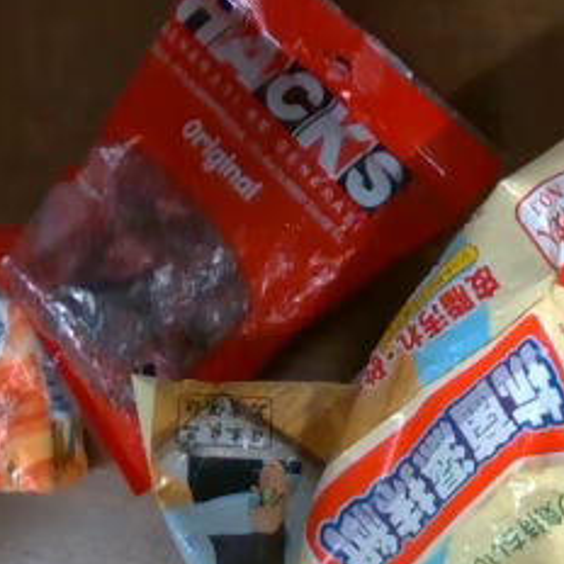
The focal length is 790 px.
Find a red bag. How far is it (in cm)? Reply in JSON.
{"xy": [283, 164], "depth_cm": 23.9}
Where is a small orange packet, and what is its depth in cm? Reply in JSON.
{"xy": [8, 412], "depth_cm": 29.4}
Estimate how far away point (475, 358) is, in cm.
19.3
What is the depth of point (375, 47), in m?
0.230
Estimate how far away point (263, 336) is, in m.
0.257
